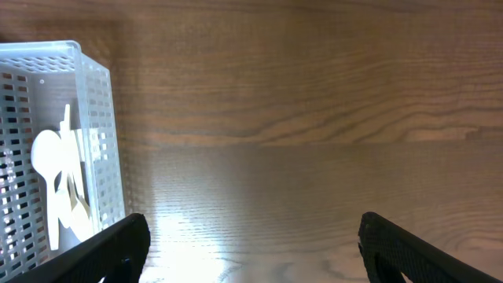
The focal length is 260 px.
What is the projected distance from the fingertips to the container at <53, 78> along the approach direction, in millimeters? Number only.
274

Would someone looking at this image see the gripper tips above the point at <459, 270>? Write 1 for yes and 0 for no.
1

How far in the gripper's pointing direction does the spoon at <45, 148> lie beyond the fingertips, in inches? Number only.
9.1

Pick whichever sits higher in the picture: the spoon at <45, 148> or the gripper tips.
the spoon at <45, 148>

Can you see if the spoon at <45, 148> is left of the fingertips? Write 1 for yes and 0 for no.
1

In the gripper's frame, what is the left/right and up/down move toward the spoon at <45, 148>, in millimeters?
left 275, down 81

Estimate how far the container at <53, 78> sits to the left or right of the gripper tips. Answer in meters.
left 0.269

